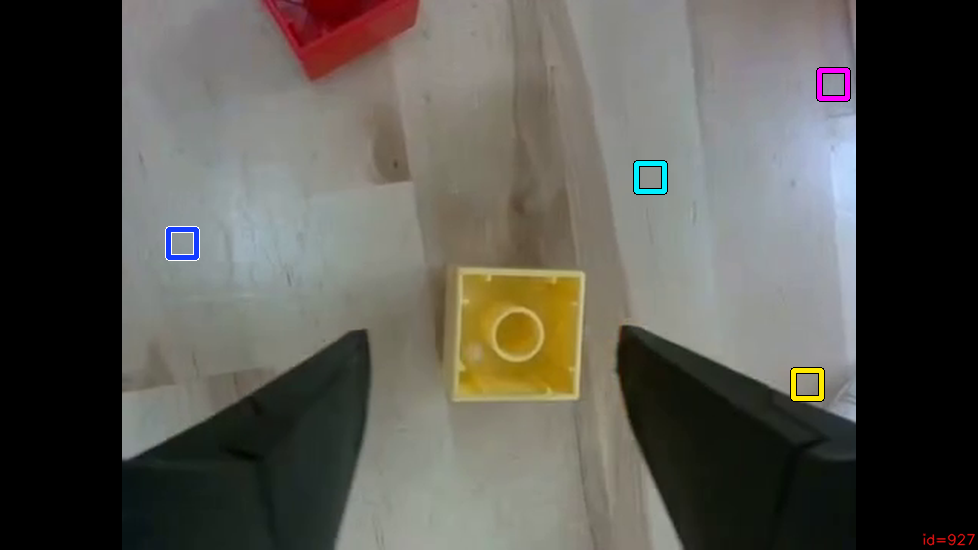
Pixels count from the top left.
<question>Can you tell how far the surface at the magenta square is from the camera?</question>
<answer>16.6 centimetres</answer>
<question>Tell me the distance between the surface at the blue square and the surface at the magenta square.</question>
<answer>20.3 centimetres</answer>
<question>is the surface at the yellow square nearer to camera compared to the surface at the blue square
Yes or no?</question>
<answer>No</answer>
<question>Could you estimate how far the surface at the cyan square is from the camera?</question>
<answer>15.5 centimetres</answer>
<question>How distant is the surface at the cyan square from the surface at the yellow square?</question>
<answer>8.8 centimetres</answer>
